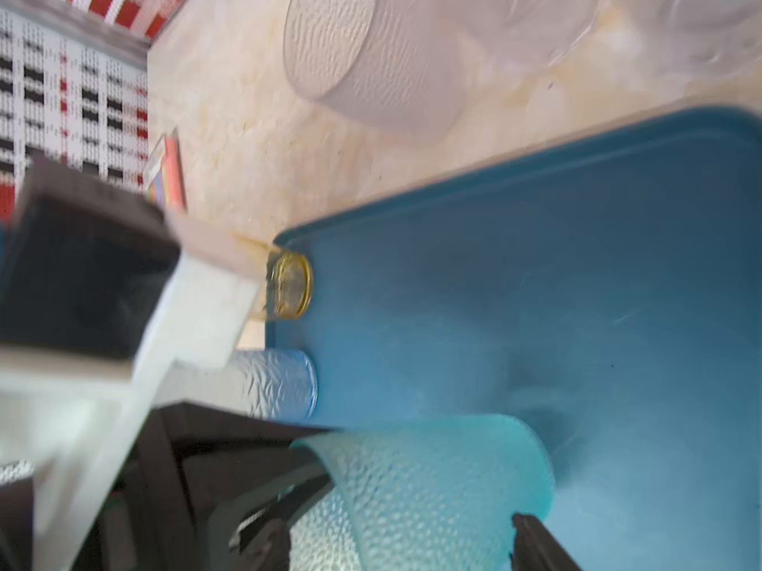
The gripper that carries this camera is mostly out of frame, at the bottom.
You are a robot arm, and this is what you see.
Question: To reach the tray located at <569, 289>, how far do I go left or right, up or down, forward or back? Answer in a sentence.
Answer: It's 9.6 cm right, 1.3 cm up and 14.2 cm forward.

